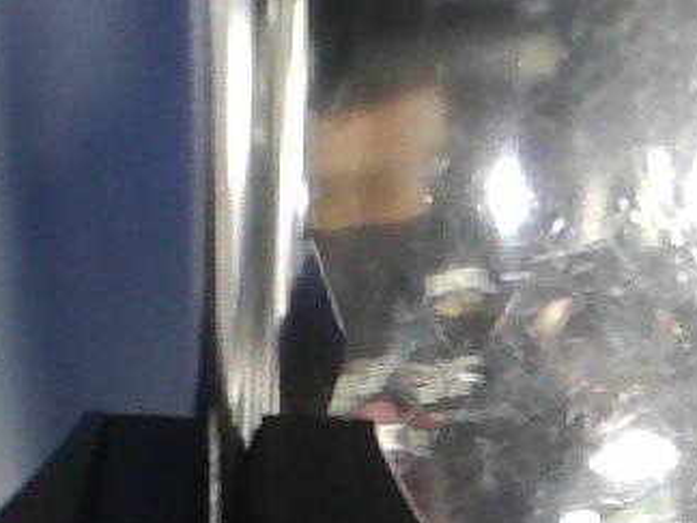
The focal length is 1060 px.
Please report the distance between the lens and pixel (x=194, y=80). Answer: Estimated at 202mm.
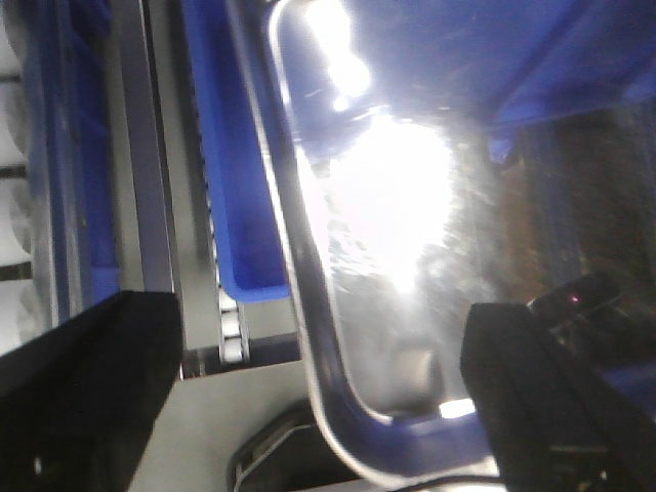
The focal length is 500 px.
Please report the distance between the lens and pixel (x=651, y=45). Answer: Estimated at 216mm.
